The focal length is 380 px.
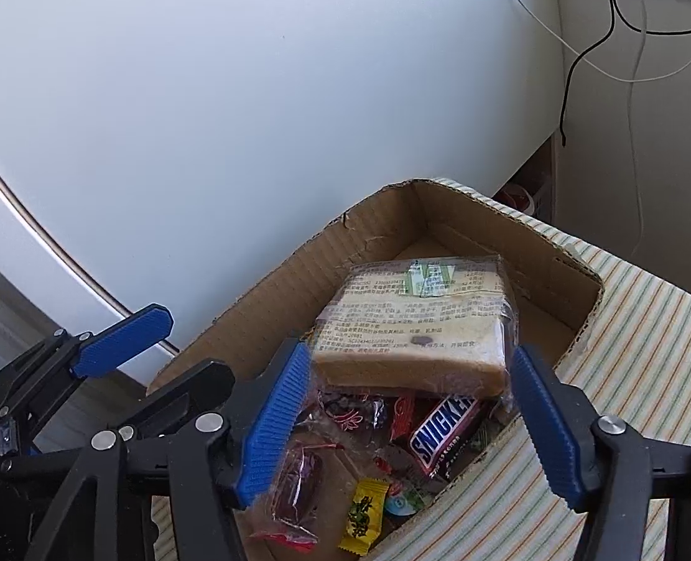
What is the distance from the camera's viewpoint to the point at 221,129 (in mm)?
237

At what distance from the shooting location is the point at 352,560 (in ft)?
0.587

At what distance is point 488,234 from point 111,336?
0.227m

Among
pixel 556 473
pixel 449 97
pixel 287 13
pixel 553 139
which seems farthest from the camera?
pixel 553 139

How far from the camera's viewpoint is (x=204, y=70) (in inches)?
8.22

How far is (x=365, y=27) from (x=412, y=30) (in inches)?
2.09

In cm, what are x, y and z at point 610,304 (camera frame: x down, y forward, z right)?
(1.9, 20.9, 17.3)

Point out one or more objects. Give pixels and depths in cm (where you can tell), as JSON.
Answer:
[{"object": "clear-wrapped bread slice", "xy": [417, 329]}, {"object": "striped cloth", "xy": [683, 417], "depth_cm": 14.7}, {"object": "open cardboard box", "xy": [311, 262], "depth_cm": 26.6}, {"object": "yellow candy", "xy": [364, 519], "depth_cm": 17.8}]

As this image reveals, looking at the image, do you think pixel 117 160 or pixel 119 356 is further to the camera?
pixel 117 160

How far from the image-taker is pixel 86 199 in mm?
200

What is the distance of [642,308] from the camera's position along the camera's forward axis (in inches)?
7.72

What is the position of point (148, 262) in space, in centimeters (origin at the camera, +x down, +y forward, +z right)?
(-1.0, 24.9, -14.2)

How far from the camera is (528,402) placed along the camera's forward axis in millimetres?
94

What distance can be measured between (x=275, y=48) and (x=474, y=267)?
198 millimetres

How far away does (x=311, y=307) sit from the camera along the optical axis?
0.281 m

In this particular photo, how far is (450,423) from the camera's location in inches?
7.11

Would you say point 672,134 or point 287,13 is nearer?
point 287,13

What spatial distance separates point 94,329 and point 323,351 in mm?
173
